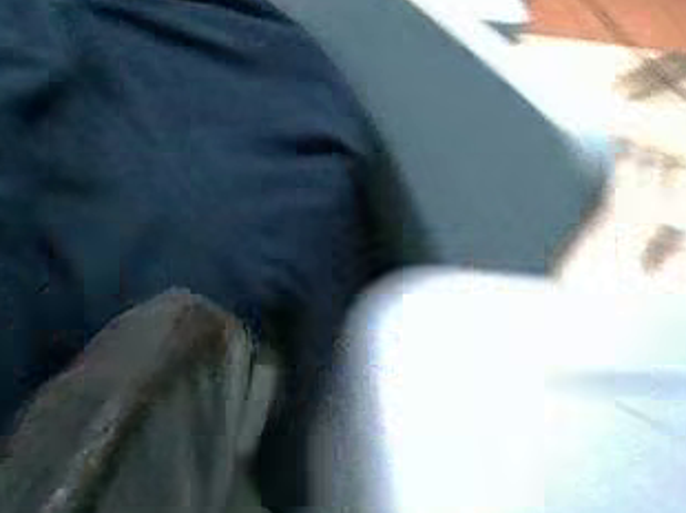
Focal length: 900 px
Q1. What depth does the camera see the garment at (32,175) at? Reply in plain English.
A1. About 37.4 cm from the camera.

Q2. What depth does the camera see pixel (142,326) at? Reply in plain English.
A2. About 8.9 cm from the camera.

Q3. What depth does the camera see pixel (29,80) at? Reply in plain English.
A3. About 40.6 cm from the camera.

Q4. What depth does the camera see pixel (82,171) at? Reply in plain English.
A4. About 39.6 cm from the camera.

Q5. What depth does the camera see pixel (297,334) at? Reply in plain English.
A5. About 39.8 cm from the camera.

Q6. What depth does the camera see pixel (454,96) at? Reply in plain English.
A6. About 49.6 cm from the camera.

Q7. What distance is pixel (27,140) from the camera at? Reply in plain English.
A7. Approximately 38.2 cm.

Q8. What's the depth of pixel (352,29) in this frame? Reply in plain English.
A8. Its depth is about 54.3 cm.

